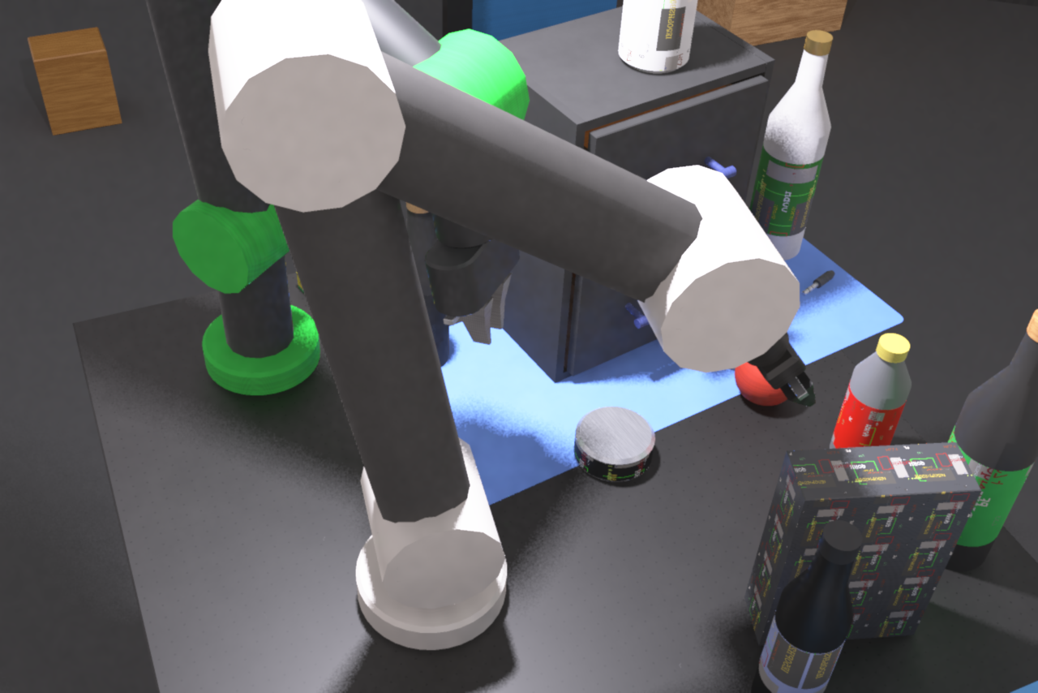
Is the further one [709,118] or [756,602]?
[709,118]

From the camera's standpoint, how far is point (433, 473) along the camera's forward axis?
95.1cm

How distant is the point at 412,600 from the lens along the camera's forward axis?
1.026m

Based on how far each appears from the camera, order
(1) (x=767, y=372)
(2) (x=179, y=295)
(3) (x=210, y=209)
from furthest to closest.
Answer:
(2) (x=179, y=295), (3) (x=210, y=209), (1) (x=767, y=372)

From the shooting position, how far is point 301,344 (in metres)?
1.318

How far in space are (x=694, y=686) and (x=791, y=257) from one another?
2.195ft

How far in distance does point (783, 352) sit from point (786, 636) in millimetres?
234

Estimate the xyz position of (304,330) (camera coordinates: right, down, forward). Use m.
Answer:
(-0.246, -0.018, 1.335)

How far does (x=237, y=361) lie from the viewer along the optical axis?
1293 millimetres

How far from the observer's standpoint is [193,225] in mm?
1175

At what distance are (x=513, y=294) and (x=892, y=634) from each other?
548mm

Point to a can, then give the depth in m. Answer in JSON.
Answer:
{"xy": [614, 444], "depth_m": 1.223}

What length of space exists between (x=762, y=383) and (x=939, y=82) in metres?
2.764

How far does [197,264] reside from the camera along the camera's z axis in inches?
47.69

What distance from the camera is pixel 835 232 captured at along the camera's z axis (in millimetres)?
3061

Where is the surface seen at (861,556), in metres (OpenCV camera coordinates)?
(0.297, 0.182, 1.007)

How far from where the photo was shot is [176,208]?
3.020m

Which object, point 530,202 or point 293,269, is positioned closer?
point 530,202
